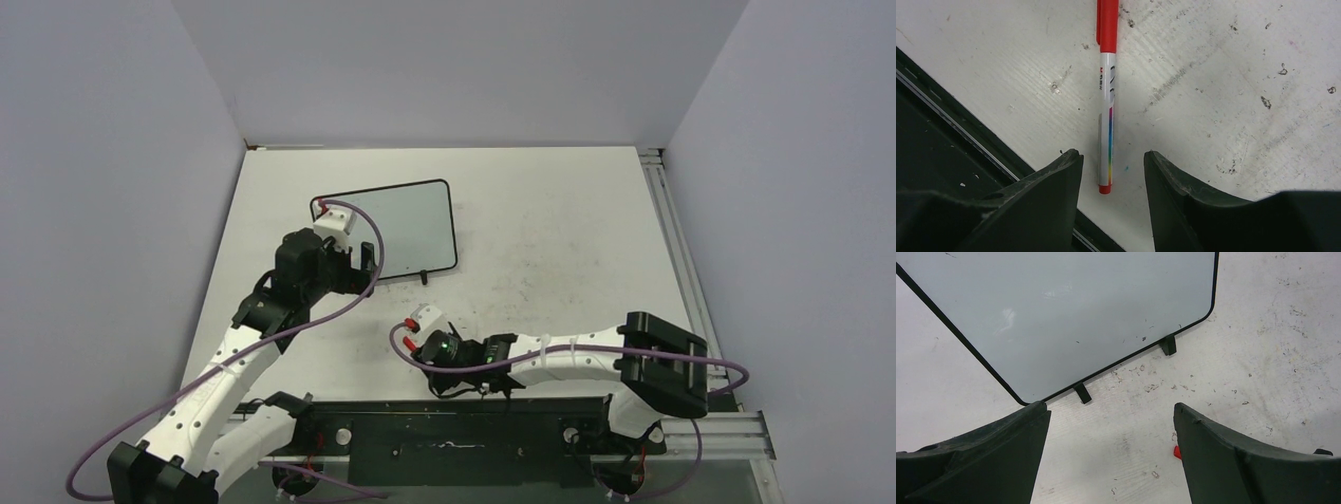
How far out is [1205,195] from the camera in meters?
0.072

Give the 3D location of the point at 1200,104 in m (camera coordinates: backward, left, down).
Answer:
(-0.162, -0.059, -0.015)

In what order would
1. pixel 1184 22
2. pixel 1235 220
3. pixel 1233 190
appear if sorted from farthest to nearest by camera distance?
1. pixel 1233 190
2. pixel 1184 22
3. pixel 1235 220

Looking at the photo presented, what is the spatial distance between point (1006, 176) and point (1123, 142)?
9.7 centimetres

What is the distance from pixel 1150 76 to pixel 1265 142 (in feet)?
0.320

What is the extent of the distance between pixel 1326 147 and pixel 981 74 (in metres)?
0.257

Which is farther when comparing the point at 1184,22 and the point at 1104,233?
the point at 1104,233

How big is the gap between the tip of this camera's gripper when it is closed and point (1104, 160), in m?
0.021

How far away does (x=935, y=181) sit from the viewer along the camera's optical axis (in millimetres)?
180

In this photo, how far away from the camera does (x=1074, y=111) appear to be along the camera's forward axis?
166 mm

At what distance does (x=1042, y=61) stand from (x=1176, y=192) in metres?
0.130

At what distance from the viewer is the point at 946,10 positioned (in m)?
0.157

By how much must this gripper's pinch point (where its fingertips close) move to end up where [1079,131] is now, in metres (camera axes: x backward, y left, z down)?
(-0.019, 0.025, -0.014)

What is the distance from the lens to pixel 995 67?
0.163m

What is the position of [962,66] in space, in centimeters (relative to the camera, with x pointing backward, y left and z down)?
(-16.4, 11.2, -4.3)

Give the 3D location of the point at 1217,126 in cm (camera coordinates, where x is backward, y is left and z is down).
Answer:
(-16.4, -7.3, 0.0)

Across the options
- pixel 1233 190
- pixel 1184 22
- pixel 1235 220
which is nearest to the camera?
pixel 1235 220

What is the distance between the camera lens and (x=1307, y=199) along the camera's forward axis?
0.104 feet

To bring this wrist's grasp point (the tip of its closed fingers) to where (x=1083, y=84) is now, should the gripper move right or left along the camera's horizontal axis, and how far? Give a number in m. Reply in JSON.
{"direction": "left", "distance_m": 0.020}

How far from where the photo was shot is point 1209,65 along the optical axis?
6.16 inches

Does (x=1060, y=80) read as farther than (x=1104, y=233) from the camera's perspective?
No

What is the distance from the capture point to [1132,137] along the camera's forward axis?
16.8 centimetres

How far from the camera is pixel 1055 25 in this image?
0.510 ft

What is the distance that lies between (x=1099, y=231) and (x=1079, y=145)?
0.241 feet

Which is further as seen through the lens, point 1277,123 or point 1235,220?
point 1277,123

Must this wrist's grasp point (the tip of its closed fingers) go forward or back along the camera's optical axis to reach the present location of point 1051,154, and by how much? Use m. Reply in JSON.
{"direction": "forward", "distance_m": 0.024}

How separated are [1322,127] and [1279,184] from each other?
0.166 feet
